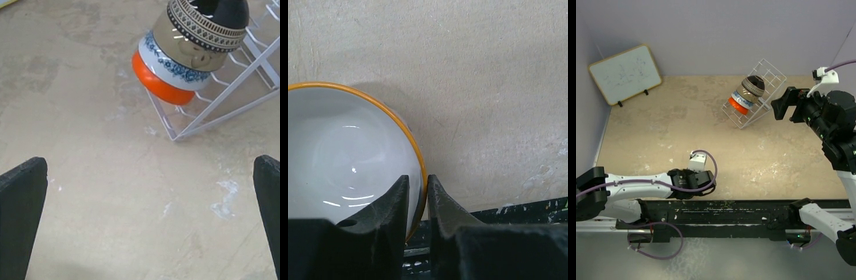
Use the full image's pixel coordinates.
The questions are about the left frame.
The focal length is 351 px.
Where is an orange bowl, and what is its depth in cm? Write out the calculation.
Pixel: (161, 82)
Edge pixels: (131, 62), (188, 103)
Size in the image = √((188 - 131)² + (103 - 62)²) = 70 px
True size ≈ 10.2 cm
Distance = focal length · true size / size in the image = 351 · 10.2 / 70 = 51.1 cm
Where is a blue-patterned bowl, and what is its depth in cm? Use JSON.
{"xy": [174, 71], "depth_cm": 46.5}
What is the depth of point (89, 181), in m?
0.584
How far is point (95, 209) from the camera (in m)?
0.563
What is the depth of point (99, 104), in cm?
64.0
